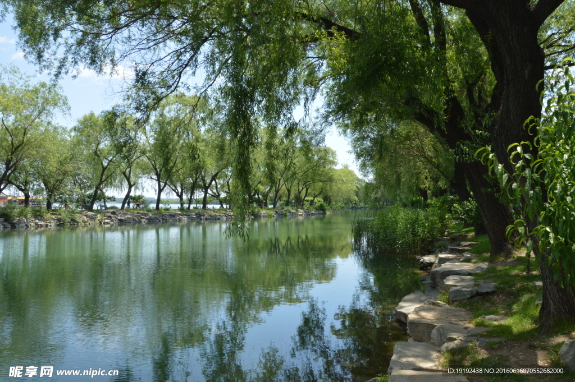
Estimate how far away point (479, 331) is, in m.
4.63
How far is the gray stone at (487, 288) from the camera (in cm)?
613.7
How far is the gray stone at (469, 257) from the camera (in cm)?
925.4
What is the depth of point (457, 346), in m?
4.35
